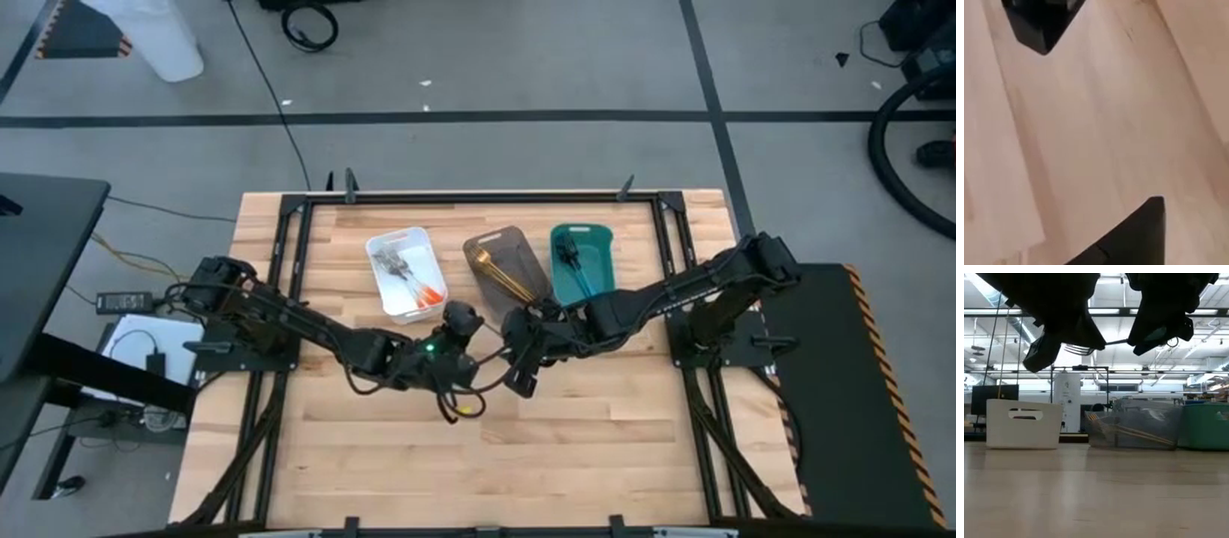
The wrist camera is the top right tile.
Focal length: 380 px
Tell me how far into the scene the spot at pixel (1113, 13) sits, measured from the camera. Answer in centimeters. Approximately 31.9 cm
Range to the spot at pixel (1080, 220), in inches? Approximately 10.6 in
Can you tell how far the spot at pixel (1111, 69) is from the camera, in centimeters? Approximately 30.2 cm
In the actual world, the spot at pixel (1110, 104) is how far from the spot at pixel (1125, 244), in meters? Approximately 0.223 m
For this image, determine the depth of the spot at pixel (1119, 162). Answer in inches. Approximately 10.8 in
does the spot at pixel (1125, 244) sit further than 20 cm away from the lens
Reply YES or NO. NO
